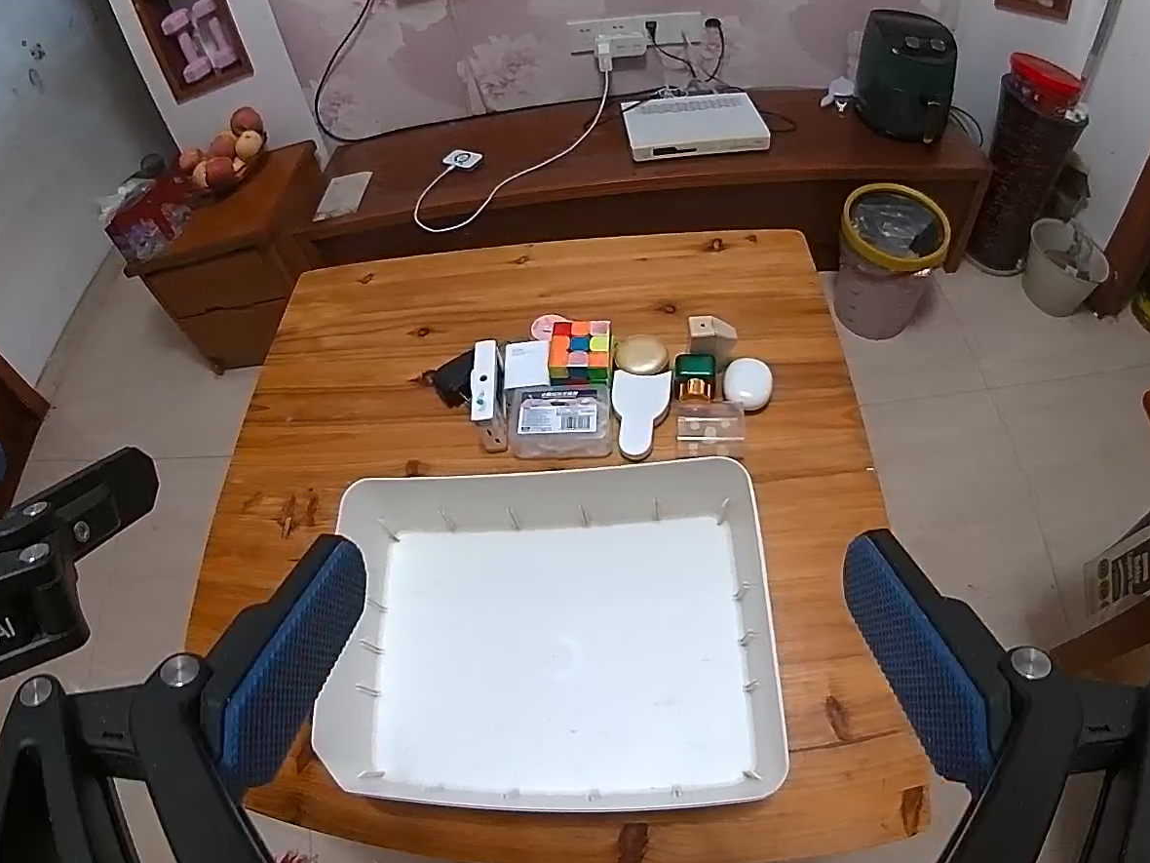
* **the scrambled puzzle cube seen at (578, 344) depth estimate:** 539 mm
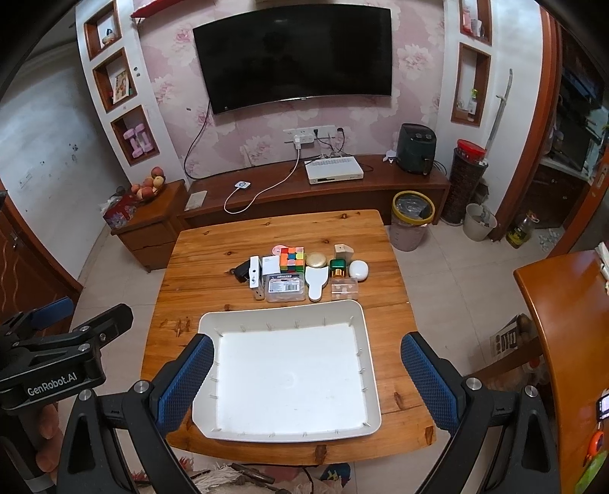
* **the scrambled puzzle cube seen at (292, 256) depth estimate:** 532 mm
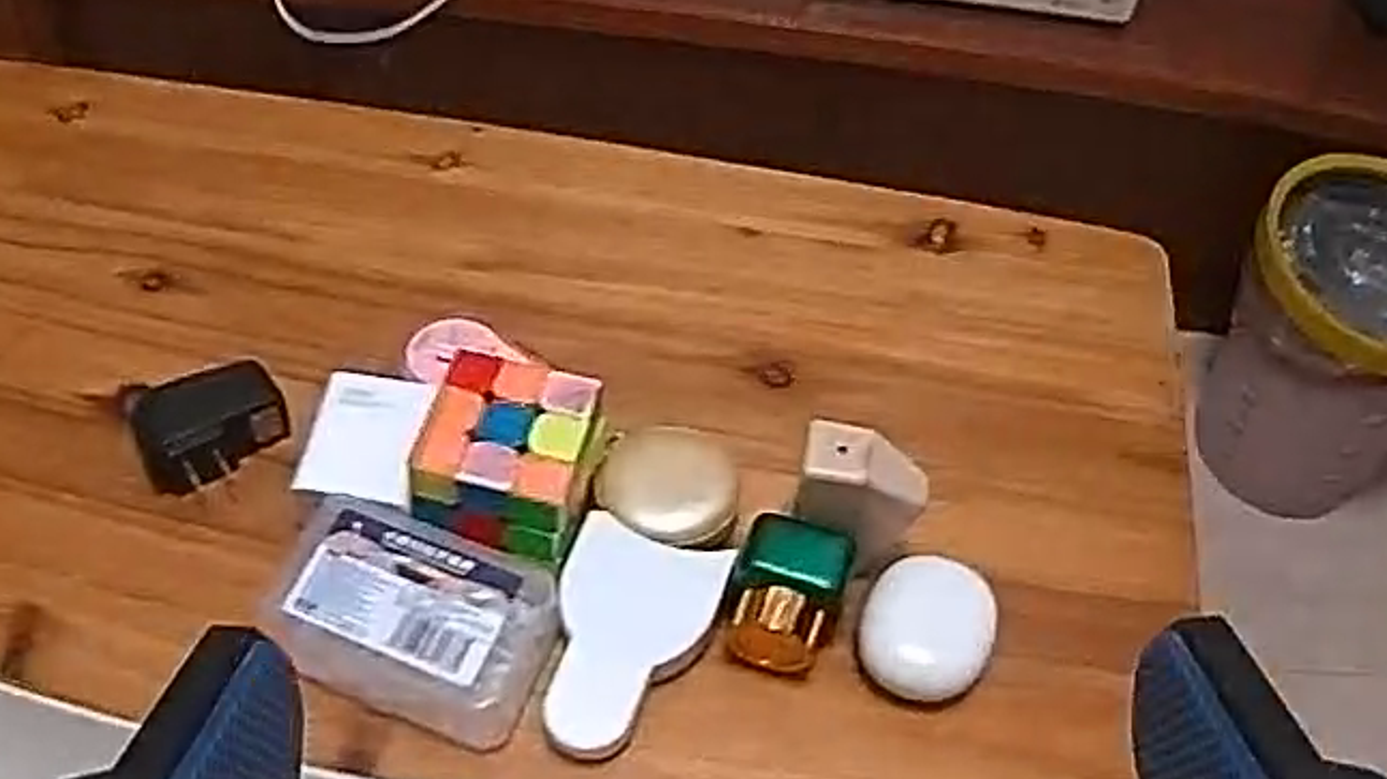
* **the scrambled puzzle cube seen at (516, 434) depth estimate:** 433 mm
